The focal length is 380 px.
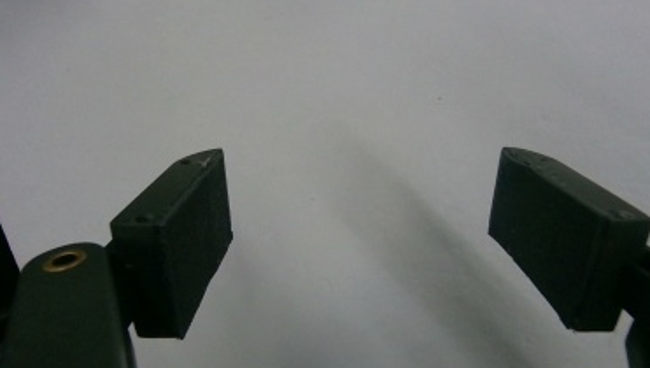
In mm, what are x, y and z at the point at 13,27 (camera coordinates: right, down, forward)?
(-201, -101, 248)

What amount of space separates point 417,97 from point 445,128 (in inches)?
0.76

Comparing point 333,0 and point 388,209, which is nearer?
point 388,209

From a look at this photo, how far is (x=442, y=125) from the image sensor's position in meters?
0.153

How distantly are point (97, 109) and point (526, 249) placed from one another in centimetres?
21.0

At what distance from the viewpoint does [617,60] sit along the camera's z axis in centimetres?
14.6

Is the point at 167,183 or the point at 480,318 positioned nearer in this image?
the point at 167,183

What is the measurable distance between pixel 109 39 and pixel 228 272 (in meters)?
0.163

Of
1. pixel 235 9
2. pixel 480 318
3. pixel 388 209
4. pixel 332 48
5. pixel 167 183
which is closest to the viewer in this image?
pixel 167 183

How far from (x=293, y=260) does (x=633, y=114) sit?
5.41 inches

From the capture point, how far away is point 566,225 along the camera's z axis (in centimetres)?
7.4

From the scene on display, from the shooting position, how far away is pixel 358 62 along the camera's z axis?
0.571 feet

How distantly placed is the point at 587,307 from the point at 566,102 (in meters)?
0.101

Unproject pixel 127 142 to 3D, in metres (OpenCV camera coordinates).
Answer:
(-0.097, -0.020, 0.188)

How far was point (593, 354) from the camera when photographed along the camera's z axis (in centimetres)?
11.2

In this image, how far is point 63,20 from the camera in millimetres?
238

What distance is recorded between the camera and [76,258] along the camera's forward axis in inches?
2.77

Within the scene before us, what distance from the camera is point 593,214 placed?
68 millimetres

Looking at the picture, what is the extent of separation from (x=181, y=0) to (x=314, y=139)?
12.8 centimetres

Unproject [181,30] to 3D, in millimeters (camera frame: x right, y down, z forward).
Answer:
(-79, -84, 209)

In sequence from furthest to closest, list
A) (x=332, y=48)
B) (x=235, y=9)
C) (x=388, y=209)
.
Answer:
(x=235, y=9)
(x=332, y=48)
(x=388, y=209)

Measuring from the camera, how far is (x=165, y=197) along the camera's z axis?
0.258ft

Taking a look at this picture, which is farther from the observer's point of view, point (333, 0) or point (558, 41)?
point (333, 0)
